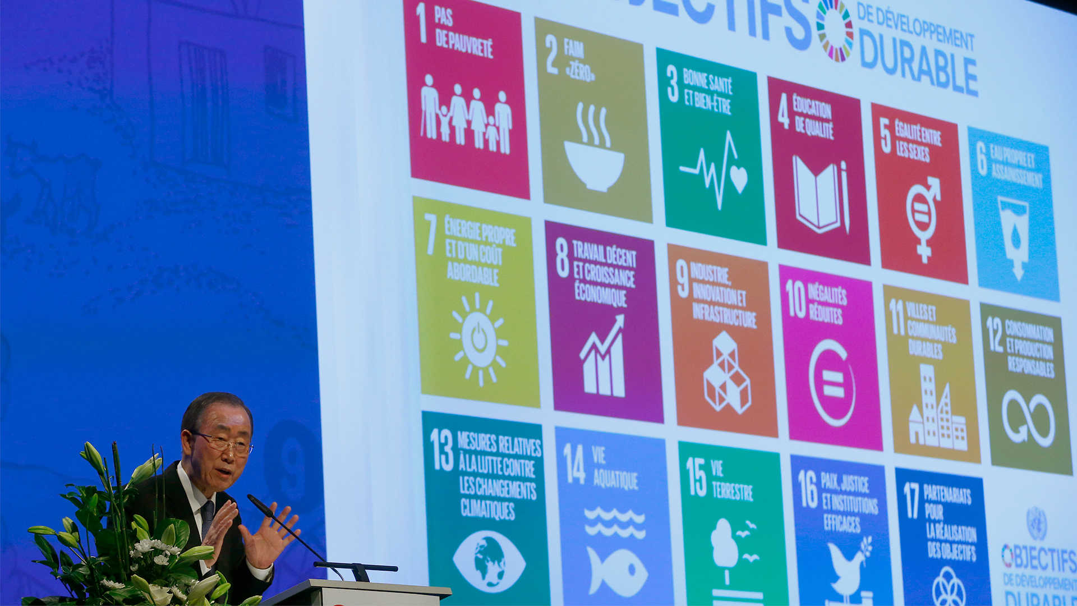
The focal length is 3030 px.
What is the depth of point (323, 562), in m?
6.199
